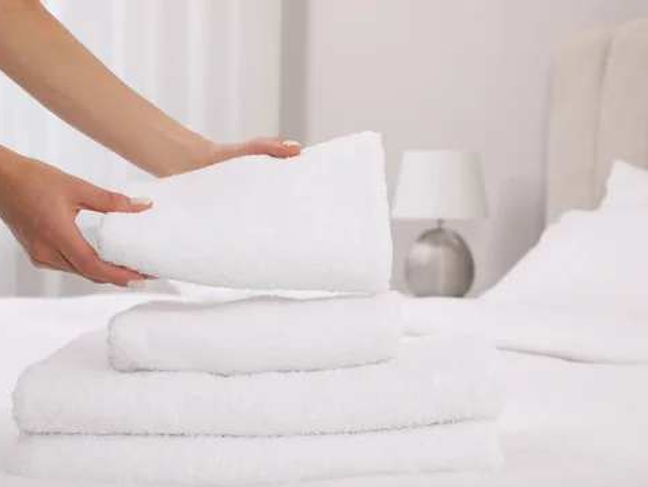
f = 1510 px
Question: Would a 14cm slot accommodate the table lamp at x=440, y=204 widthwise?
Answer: No.

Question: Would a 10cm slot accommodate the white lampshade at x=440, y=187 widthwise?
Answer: No.

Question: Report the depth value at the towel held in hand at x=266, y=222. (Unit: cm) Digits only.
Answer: 129.6

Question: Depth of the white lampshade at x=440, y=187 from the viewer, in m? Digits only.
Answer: 3.572

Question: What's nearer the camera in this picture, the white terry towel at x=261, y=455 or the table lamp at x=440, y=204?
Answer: white terry towel

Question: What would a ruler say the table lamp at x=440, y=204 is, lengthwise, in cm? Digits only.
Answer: 34.5

